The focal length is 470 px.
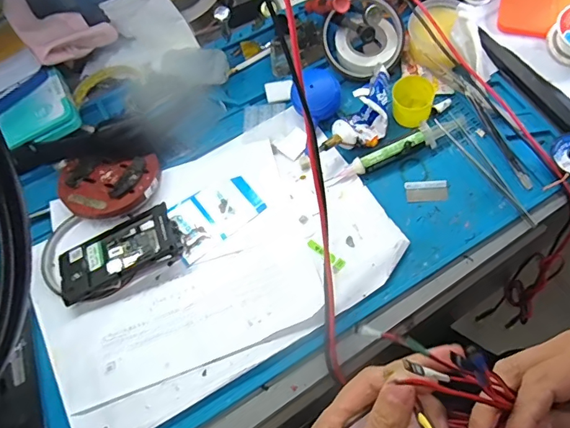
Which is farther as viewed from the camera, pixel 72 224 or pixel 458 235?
pixel 72 224

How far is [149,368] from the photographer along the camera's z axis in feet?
1.294

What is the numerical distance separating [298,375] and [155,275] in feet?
0.502

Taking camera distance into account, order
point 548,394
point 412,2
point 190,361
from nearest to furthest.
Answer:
point 548,394 → point 190,361 → point 412,2

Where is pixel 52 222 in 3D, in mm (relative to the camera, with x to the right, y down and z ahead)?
(-209, 6, 470)

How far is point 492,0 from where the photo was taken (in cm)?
47.5

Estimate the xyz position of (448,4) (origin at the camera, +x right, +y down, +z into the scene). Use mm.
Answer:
(173, -223, 464)

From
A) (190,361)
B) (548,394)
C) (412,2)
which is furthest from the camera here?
(412,2)

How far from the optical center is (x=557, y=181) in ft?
1.285

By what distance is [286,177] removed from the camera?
0.454 m

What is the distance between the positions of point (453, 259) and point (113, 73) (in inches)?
16.16

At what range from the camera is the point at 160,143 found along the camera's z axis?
1.613ft

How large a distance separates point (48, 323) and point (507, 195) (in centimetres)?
41.0

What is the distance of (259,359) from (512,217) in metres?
0.249

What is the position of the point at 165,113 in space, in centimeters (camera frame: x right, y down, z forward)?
(-11.9, -10.4, 50.4)

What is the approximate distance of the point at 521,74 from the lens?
437 mm

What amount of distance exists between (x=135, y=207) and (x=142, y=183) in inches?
0.90

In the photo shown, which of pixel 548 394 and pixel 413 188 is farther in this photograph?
pixel 413 188

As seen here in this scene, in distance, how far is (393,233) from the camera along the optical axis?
16.05 inches

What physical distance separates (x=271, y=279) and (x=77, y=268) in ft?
0.544

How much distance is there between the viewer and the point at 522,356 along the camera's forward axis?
10.15 inches

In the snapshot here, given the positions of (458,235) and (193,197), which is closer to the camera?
(458,235)

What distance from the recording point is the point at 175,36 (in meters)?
0.527
